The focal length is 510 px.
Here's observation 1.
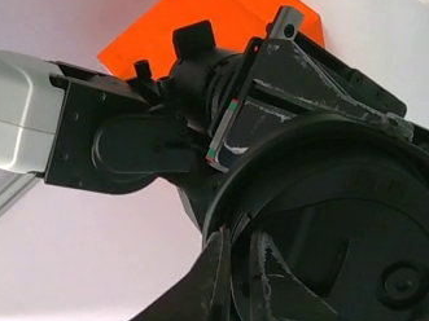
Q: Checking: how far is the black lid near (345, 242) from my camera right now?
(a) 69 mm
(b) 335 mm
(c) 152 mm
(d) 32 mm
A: c
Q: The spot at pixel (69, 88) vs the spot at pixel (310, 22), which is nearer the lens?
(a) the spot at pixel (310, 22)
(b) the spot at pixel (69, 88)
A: b
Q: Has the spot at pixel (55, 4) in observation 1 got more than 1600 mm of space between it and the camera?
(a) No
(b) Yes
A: a
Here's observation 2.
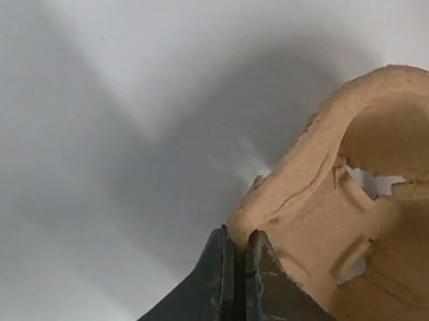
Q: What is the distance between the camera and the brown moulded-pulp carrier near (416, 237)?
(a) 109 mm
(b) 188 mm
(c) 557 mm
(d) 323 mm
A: b
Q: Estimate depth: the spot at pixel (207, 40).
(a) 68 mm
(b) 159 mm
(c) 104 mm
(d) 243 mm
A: b
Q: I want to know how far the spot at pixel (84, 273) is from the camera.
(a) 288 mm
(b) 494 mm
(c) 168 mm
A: c
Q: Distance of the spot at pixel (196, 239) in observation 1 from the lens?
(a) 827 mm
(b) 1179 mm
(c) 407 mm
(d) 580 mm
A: a
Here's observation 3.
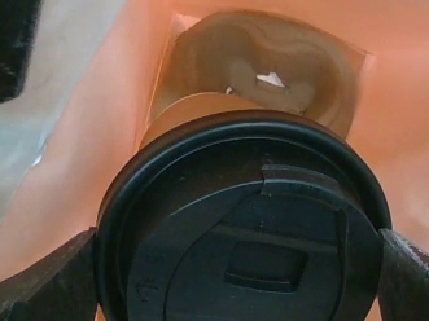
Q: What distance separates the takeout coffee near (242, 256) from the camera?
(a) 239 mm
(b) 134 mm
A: b
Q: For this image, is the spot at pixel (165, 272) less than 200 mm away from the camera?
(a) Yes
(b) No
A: a
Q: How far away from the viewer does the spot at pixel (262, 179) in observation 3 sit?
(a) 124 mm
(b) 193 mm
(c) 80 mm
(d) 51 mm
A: a
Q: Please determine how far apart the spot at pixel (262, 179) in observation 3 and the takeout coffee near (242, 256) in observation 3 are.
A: 24 mm
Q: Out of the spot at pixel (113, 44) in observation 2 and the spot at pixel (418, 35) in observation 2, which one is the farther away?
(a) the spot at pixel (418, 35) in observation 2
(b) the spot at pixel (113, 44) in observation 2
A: a
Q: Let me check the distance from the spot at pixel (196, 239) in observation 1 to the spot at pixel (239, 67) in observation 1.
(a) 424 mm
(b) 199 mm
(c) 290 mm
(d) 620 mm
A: d
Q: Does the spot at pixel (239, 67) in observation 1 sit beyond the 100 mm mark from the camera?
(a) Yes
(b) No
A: a
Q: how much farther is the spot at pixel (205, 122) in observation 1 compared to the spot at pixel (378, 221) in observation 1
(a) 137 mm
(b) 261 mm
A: a
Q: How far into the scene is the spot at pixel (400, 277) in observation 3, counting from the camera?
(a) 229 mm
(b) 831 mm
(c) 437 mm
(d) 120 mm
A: d
